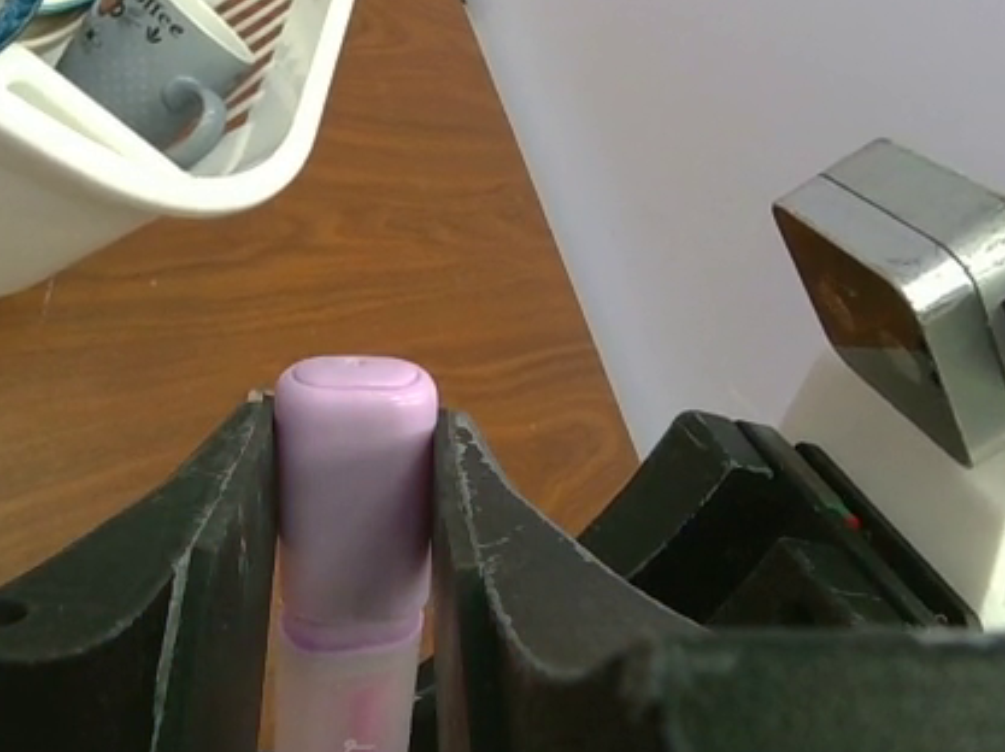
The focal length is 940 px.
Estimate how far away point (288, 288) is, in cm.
56.3
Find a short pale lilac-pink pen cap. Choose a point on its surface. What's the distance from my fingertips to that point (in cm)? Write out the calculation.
Where the fingertips would meet: at (353, 430), depth ≈ 14.8 cm
Short pale lilac-pink pen cap: at (355, 418), depth ≈ 13.0 cm
Ahead = object depth − fingertip depth = 13.0 − 14.8 = -1.8 cm
Right of the fingertips ≈ 0.1 cm
Down from the fingertips ≈ -0.5 cm
Distance = √(ahead² + right² + down²) = √((-1.8)² + 0.1² + (-0.5)²) = 1.9 cm
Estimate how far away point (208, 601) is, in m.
0.091
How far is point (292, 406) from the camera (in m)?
0.131
